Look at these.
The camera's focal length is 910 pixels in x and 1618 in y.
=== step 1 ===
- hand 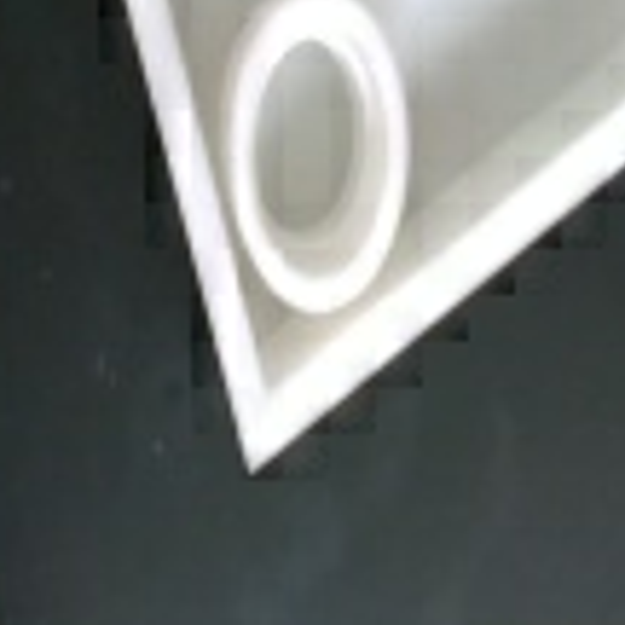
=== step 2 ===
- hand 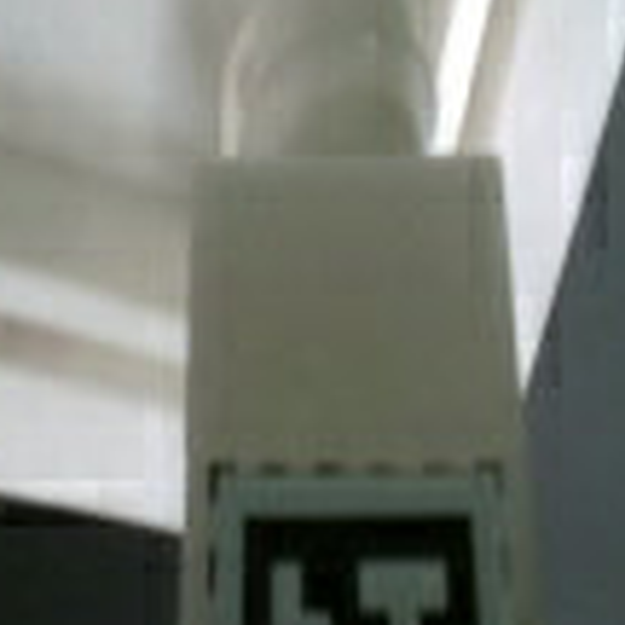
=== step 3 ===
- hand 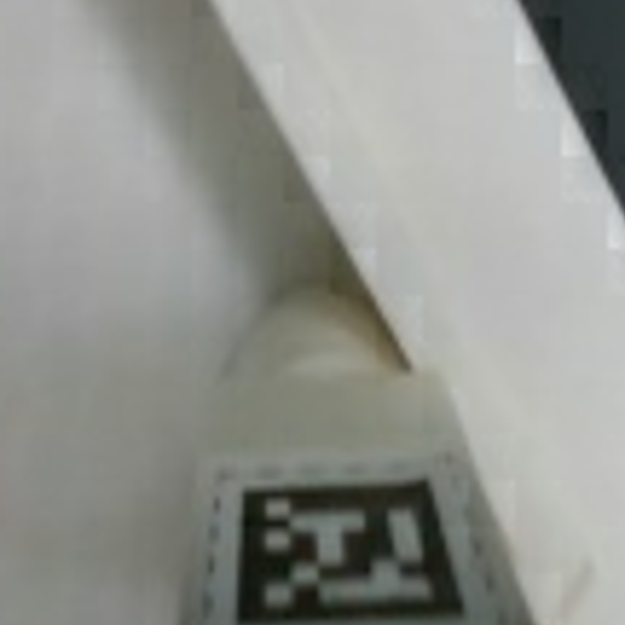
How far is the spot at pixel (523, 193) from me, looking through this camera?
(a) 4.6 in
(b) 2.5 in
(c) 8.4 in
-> (a)
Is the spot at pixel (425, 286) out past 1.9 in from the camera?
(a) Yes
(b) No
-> (a)
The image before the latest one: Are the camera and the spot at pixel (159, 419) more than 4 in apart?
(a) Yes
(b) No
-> (a)
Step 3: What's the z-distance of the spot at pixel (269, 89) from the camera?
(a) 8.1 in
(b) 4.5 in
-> (b)
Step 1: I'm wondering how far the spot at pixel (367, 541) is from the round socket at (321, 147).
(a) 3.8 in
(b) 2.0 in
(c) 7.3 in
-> (b)
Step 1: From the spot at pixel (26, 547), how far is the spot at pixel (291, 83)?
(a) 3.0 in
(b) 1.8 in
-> (a)
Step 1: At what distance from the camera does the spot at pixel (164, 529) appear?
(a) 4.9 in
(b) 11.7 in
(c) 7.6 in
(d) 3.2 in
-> (c)
